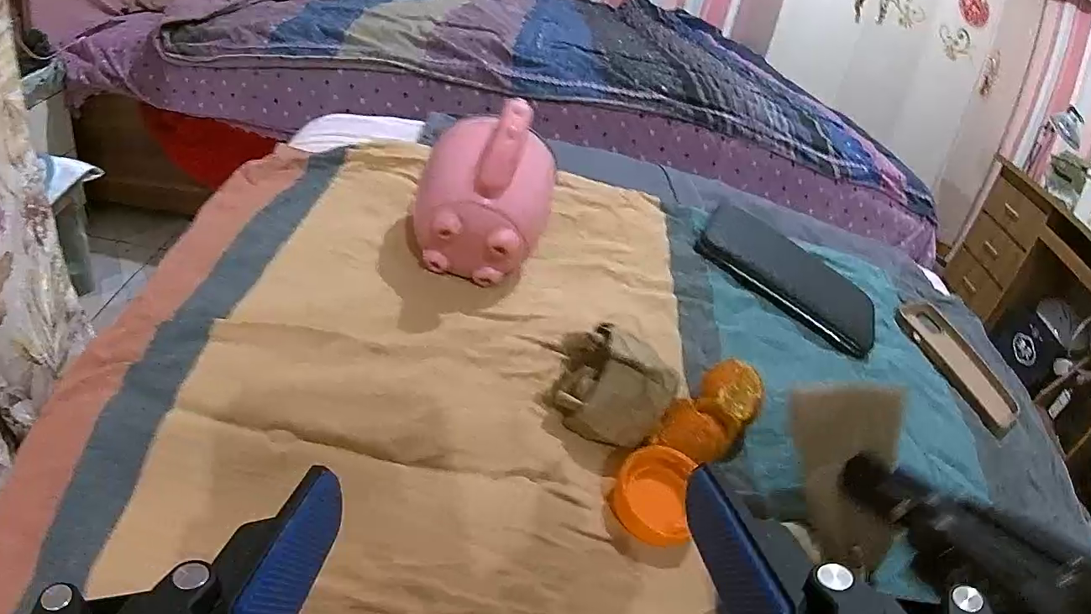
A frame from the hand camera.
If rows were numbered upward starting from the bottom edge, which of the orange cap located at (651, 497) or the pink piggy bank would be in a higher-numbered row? the pink piggy bank
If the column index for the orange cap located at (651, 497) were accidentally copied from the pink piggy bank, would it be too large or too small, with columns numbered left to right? too small
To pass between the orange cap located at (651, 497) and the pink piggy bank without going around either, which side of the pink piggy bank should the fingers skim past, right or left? right
